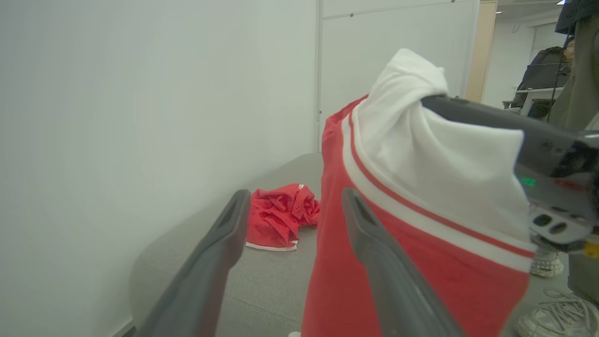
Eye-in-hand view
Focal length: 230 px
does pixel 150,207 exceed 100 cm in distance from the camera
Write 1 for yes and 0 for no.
0
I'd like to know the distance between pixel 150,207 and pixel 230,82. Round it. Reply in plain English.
Close to 53 cm.
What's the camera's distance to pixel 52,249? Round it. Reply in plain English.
Its depth is about 44 cm.
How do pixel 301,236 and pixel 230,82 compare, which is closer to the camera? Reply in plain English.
It looks like pixel 301,236 is nearer.
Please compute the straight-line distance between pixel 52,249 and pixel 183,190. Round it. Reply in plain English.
That's roughly 35 cm.
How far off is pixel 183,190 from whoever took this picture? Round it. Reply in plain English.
Its depth is about 74 cm.
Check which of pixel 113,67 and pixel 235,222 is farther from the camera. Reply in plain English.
Pixel 113,67 sits farther back.
